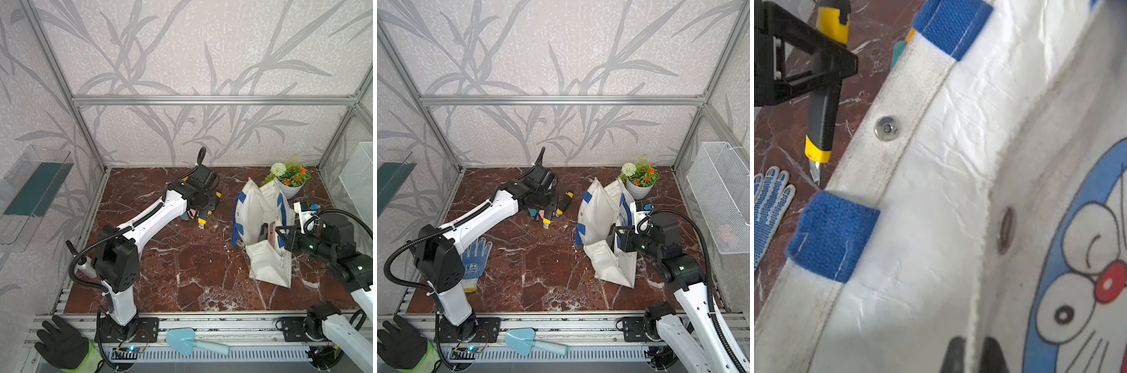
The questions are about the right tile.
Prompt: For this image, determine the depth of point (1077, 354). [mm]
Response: 127 millimeters

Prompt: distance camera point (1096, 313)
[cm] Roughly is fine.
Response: 13 centimeters

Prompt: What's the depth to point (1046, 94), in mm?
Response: 87 millimeters

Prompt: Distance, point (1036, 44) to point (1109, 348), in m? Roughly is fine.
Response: 0.14 meters

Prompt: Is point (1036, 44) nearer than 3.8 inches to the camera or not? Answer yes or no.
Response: no

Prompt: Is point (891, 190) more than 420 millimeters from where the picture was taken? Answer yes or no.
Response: no

